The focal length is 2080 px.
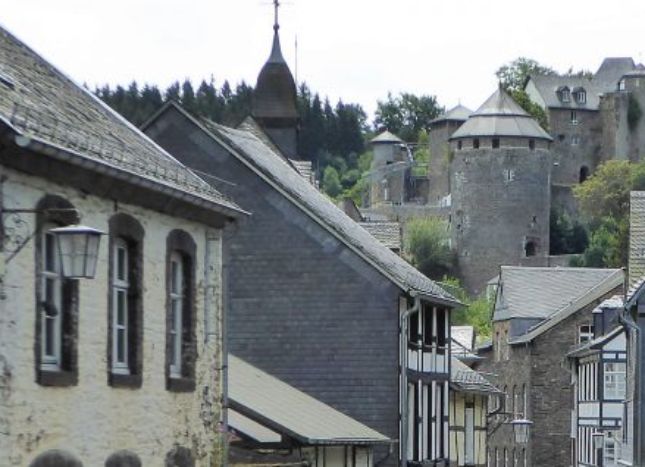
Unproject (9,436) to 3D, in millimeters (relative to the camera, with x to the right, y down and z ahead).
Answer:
(-2871, 1868, 19097)

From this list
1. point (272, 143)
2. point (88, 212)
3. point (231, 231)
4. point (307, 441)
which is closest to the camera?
point (88, 212)

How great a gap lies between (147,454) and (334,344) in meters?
15.2

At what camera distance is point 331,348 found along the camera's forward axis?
126ft

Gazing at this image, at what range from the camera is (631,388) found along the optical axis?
57.1 m

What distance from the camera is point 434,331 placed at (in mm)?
42131

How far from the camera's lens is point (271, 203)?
38.5 meters

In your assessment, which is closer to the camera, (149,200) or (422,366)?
(149,200)

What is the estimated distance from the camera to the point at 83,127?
22.9m

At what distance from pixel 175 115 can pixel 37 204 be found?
61.5 ft

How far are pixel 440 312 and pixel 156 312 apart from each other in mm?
19723

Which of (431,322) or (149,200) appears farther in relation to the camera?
(431,322)

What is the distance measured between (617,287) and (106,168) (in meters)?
58.1

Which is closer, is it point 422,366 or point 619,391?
point 422,366

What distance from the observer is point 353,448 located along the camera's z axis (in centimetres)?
3348

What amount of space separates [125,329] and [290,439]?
6358 mm

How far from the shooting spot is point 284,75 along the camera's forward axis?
51723 millimetres

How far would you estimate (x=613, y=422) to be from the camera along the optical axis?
2591 inches

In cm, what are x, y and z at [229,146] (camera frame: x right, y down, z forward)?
(-170, -160, 3833)

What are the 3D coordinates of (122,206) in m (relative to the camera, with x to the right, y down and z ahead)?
(-2.16, -0.29, 22.56)

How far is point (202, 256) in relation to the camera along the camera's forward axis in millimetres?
25583

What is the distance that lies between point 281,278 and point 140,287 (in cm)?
1550

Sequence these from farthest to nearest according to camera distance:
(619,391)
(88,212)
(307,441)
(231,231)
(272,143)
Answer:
(619,391)
(272,143)
(231,231)
(307,441)
(88,212)
